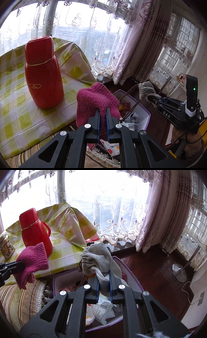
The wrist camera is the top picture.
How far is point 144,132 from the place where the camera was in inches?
2.52

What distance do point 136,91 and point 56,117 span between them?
5.334ft

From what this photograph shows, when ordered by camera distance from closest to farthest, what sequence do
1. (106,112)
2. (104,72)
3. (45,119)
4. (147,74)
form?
(106,112), (45,119), (104,72), (147,74)

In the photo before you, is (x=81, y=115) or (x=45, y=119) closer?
(x=81, y=115)

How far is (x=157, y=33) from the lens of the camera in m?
0.94

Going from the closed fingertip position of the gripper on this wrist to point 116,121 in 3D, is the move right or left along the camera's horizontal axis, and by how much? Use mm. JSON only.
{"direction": "right", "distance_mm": 18}

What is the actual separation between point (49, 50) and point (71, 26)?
1.977 feet

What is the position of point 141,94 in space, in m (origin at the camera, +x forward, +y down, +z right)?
(0.208, 0.017, 0.113)

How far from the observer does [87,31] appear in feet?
2.07

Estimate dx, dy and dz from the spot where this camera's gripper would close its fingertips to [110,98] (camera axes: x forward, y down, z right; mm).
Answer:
(20, -18, 17)

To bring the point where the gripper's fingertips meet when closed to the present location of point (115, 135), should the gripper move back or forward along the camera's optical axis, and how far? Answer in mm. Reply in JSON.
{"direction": "back", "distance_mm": 60}

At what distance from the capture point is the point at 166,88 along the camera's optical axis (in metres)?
1.47

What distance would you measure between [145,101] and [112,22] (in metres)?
1.43

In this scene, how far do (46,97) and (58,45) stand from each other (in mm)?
368

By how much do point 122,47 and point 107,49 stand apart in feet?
0.94

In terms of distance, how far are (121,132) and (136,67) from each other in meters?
1.73

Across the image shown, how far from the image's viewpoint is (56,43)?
413 millimetres

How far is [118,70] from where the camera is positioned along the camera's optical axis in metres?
1.20

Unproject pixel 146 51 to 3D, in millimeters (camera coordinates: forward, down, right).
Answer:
(1295, -767, 890)

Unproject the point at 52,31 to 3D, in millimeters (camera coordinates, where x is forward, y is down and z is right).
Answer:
(457, -511, -438)

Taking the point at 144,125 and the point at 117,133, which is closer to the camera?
the point at 117,133

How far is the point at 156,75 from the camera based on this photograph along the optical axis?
156.7 cm

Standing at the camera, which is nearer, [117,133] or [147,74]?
[117,133]

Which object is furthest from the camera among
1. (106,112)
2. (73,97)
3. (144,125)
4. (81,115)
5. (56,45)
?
(56,45)

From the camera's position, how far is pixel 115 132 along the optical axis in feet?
0.24

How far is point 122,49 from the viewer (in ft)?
3.58

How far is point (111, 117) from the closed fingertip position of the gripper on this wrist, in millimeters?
32
